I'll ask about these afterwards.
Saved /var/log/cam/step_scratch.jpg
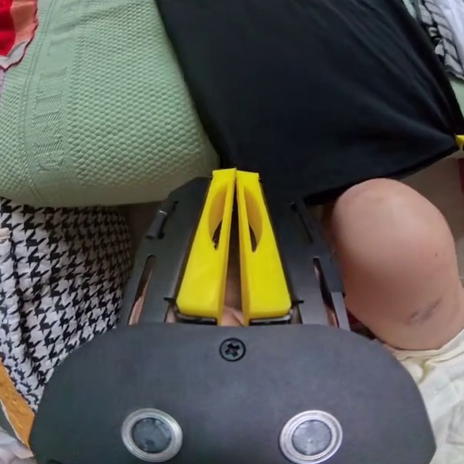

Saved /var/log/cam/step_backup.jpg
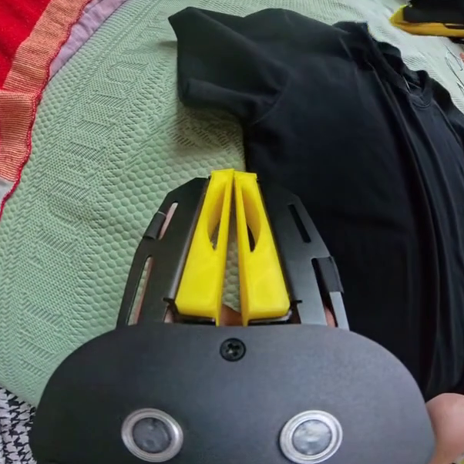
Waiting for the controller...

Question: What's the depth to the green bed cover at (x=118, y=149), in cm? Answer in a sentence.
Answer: The depth of the green bed cover at (x=118, y=149) is 17.7 cm.

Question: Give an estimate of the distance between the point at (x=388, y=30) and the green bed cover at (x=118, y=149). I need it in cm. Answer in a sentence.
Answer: Between the point at (x=388, y=30) and the green bed cover at (x=118, y=149), the distance is 68.2 cm.

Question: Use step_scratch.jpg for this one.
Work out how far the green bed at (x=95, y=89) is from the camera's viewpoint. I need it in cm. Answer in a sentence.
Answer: The depth of the green bed at (x=95, y=89) is 20.4 cm.

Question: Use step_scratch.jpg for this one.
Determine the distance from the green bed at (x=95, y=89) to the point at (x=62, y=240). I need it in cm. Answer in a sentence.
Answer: The direct distance between the green bed at (x=95, y=89) and the point at (x=62, y=240) works out to 27.9 cm.

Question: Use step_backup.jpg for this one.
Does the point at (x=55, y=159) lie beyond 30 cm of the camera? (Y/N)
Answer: N

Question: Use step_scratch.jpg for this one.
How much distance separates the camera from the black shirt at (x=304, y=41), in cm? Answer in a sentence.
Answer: From the lens, the black shirt at (x=304, y=41) is about 21.2 cm away.

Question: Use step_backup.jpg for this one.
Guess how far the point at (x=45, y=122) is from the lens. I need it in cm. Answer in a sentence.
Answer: Along the camera's viewing axis, the point at (x=45, y=122) is 16.4 cm out.

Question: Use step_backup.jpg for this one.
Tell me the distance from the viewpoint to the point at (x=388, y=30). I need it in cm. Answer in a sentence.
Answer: The camera sees the point at (x=388, y=30) at a depth of 30.1 cm.

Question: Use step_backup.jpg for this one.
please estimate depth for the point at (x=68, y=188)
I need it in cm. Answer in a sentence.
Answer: The picture puts the point at (x=68, y=188) at a depth of 16.8 cm.

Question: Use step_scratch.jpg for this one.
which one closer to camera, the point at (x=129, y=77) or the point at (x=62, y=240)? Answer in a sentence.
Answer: Comparing the point at (x=129, y=77) with the point at (x=62, y=240), the nearer to the camera is the point at (x=129, y=77).

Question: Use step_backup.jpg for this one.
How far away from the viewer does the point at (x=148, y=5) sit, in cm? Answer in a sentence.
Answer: The distance between the lens and the point at (x=148, y=5) is 20.5 cm.

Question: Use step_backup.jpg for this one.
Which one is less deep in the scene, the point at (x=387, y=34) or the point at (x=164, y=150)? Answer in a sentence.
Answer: From the camera's viewpoint, the closer of the point at (x=387, y=34) and the point at (x=164, y=150) is the point at (x=164, y=150).

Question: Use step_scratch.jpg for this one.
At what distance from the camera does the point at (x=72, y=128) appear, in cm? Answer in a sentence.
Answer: Measured from the camera, the point at (x=72, y=128) is 20.8 cm away.

